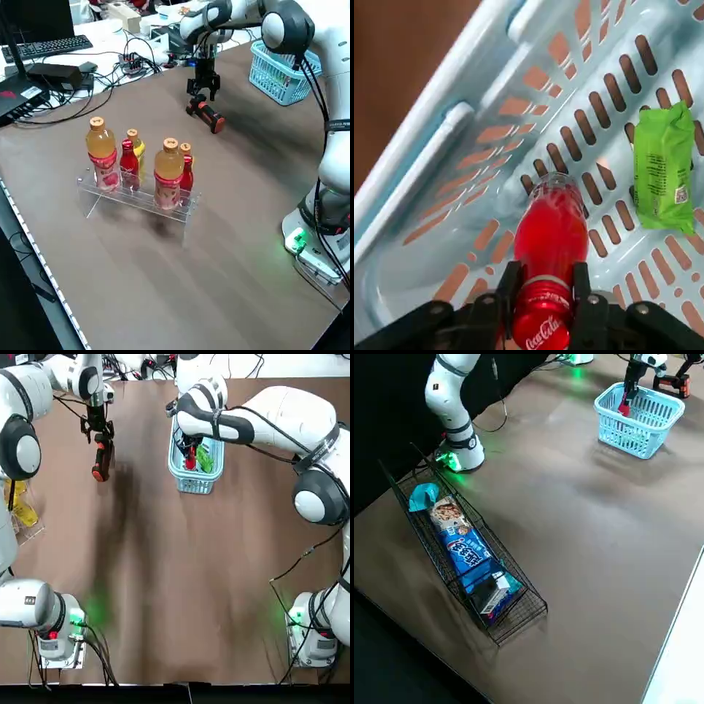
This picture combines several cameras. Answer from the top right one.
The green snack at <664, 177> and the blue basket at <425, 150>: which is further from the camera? The green snack
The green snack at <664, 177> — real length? 11.4 cm
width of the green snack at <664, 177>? 5.0 cm
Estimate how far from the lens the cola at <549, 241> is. 15.5 cm
